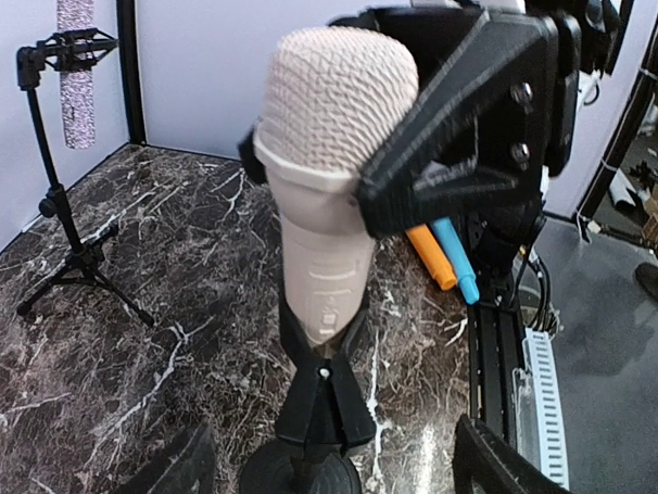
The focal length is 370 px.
From the camera, how far is pixel <504, 416>? Report lengths in cm.
36.0

Next, the distance between pixel <504, 416> and pixel <142, 8>. Report lengths in cm.
93.2

What's the distance from my viewpoint to pixel <424, 387>? Report lengths in cm.
38.4

Taking 6 cm as the threshold, is pixel <442, 98> beyond it from the camera? Return a boolean.
true

Pixel <13, 218> vs pixel <99, 175>, which is nearer the lens?
pixel <13, 218>

So how far away from us is pixel <447, 8> in this picture? Report lengths in cm.
10.8

